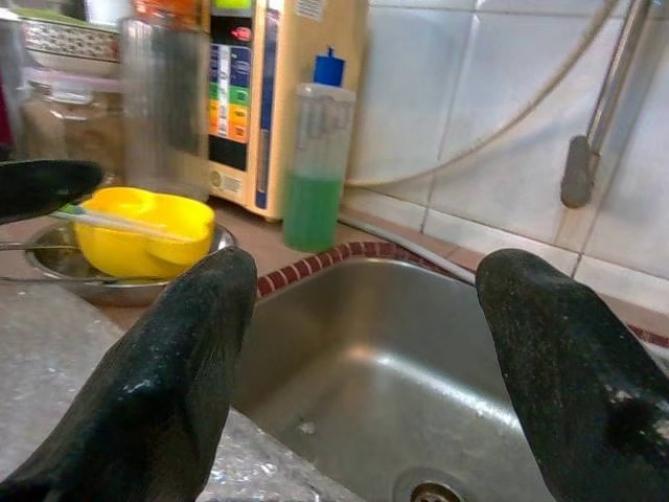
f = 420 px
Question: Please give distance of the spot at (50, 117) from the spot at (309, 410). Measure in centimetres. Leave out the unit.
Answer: 42.0

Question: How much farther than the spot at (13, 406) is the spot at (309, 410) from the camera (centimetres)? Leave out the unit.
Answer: 25.5

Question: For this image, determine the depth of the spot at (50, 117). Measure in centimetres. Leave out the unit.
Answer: 45.1

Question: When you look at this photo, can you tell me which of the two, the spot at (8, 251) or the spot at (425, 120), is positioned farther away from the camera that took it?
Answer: spot at (425, 120)

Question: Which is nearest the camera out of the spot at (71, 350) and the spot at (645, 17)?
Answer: spot at (71, 350)

